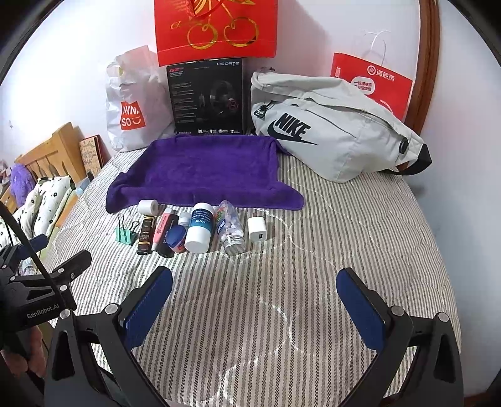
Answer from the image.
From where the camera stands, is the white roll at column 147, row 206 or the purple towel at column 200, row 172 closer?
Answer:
Looks like the white roll.
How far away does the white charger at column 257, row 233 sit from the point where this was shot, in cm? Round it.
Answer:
Roughly 28 centimetres.
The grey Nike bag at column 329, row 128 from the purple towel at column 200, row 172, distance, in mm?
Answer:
Straight line: 284 millimetres.
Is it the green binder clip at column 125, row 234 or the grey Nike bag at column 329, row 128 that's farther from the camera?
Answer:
The grey Nike bag is deeper.
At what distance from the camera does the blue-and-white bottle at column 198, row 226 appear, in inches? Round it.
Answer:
Around 11 inches.
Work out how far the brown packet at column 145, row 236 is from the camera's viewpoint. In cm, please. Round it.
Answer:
28 centimetres from the camera.
